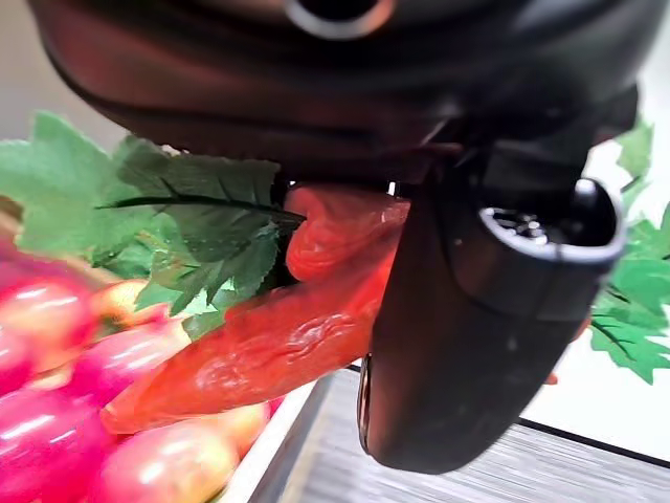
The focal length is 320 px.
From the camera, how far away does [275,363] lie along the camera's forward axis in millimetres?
86

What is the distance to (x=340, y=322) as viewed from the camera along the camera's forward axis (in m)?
0.083

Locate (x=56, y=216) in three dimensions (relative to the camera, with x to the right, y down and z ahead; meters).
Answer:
(-0.078, -0.012, 0.083)

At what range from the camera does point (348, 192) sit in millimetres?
83

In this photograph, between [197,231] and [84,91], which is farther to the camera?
[197,231]

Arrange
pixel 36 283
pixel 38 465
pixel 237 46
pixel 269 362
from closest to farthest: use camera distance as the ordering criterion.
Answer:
pixel 237 46 < pixel 269 362 < pixel 38 465 < pixel 36 283

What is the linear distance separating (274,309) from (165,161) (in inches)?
1.84

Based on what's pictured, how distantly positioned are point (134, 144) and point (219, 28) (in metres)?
0.053

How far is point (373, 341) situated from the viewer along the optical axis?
3.21 inches

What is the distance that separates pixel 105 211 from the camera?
0.085m

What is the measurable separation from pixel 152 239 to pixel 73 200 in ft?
0.065

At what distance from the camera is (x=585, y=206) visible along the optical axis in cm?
5.5

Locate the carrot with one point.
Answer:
[283,324]

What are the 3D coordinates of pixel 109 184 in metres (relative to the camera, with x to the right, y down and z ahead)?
(-0.063, -0.020, 0.083)

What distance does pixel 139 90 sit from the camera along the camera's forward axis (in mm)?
49

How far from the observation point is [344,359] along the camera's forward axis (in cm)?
8.6

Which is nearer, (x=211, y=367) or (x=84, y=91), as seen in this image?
(x=84, y=91)

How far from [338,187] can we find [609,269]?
5.9cm
